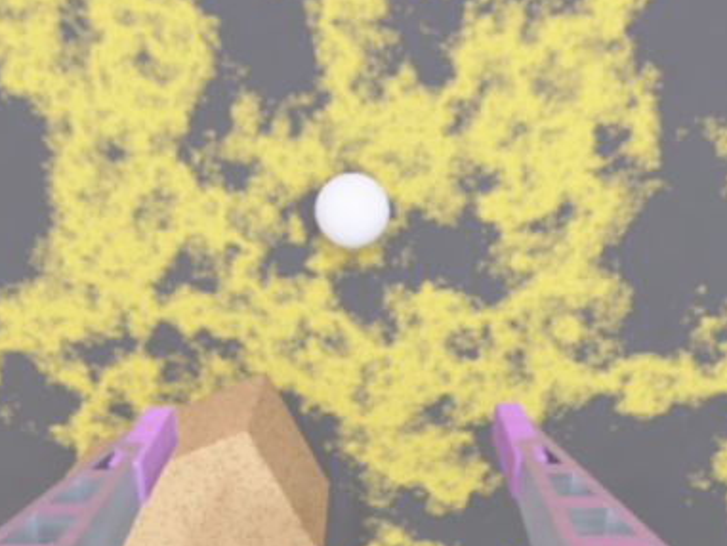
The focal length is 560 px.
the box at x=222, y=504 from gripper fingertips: 13in
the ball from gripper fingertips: 10in
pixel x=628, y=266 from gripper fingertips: 16in
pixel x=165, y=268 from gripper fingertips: 14in
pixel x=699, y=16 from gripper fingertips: 17in
